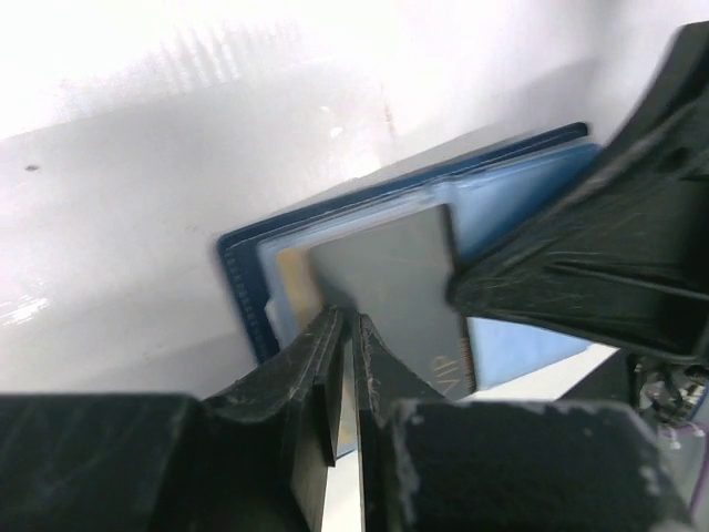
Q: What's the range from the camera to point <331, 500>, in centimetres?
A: 19.0
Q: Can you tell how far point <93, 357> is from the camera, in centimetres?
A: 12.5
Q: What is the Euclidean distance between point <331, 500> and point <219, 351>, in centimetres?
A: 9.3
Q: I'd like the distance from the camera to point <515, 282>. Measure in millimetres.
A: 157
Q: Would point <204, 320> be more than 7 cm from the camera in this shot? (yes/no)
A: yes
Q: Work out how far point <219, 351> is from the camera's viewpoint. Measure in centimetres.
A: 14.5
